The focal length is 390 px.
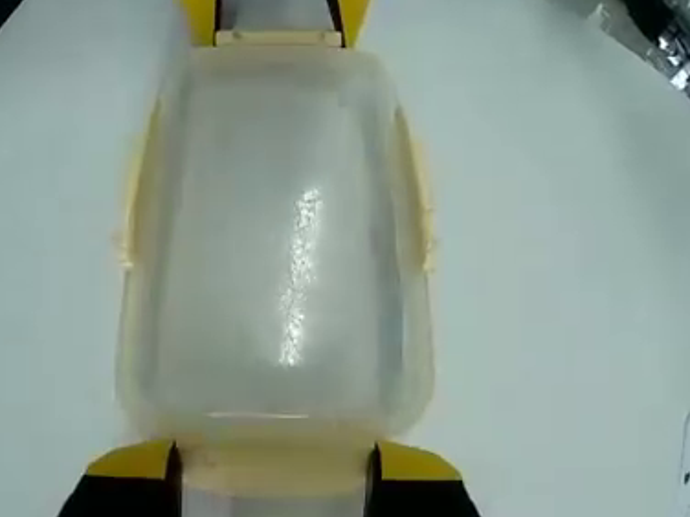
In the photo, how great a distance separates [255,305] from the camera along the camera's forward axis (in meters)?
0.137

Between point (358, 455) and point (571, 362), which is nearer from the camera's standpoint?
point (358, 455)

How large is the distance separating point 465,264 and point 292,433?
0.366 ft

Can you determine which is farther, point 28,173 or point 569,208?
point 569,208

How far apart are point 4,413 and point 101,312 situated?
0.069 m

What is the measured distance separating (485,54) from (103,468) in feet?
1.043

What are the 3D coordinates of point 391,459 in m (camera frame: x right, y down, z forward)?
(0.015, 0.055, 0.097)

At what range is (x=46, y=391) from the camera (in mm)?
118

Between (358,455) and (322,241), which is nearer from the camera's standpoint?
(358,455)

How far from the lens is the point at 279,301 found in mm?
140

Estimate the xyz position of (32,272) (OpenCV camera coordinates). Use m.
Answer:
(-0.138, 0.007, 0.131)

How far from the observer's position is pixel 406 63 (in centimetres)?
22.1

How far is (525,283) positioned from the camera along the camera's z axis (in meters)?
0.187

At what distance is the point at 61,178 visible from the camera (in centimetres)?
14.8

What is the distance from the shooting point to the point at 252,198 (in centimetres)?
15.3

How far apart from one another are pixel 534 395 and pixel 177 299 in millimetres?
171

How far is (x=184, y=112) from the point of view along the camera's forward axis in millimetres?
159
